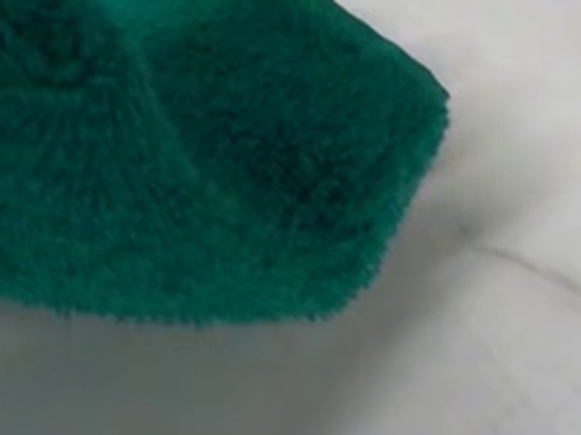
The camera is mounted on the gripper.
[INFO] pixel [113, 361] range from camera: 0.164m
[INFO] depth at pixel [442, 229]: 0.222m
[INFO] nearer the camera, pixel [107, 313] or pixel [484, 109]: pixel [107, 313]
[INFO] pixel [107, 313] ↔ pixel [442, 229] distance: 0.095m
[INFO] nearer to lens (pixel [298, 359] / pixel [17, 388]): pixel [17, 388]
[INFO] pixel [407, 431] depth value: 0.181m
[INFO] dist pixel [484, 109] to pixel [113, 361]: 0.153m
